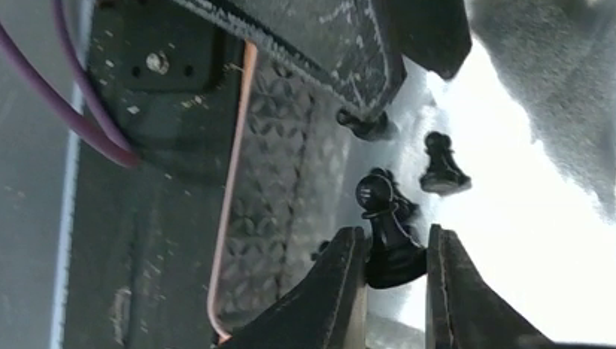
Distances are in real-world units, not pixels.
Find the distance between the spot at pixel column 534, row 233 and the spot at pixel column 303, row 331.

17.5 centimeters

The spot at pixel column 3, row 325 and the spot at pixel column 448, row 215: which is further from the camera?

The spot at pixel column 3, row 325

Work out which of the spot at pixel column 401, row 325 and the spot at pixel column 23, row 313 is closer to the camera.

The spot at pixel column 401, row 325

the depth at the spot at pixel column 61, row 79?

41.6 centimeters

